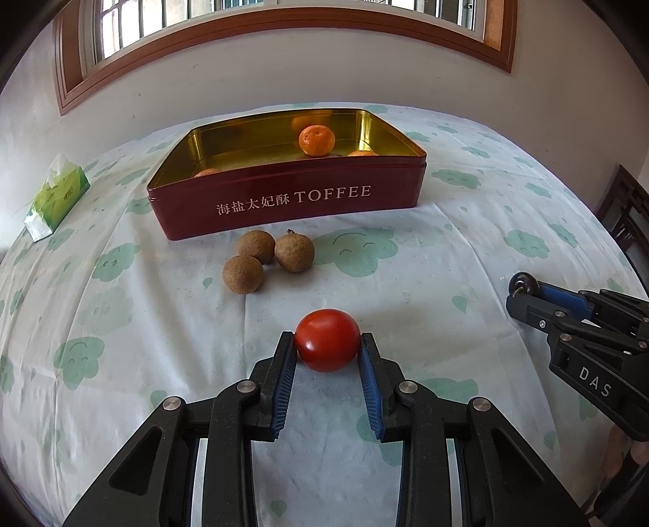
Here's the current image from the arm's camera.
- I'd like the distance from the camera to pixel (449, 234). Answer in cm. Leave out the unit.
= 19.0
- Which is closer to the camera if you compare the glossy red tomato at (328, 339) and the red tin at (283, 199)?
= glossy red tomato
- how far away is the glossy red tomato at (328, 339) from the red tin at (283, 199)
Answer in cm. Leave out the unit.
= 12.0
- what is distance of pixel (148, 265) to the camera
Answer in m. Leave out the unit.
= 0.164
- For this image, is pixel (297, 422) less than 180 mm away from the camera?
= Yes.
